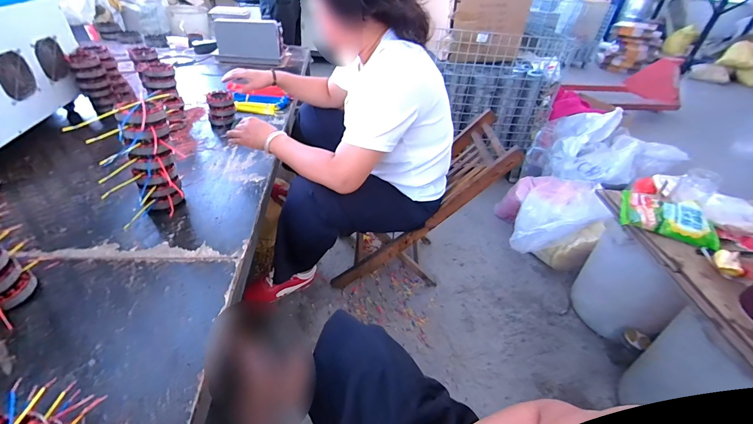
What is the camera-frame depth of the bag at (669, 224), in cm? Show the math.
Opposite edges: (620, 204), (716, 232)
True size across the view ≈ 28.9 cm
Apparent size = sqrt((716 - 620)^2 + (232 - 204)^2) = 100 px
Focal length ≈ 330 px
Distance = focal length * true size / apparent size = 330 * 28.9 / 100 = 95.4 cm
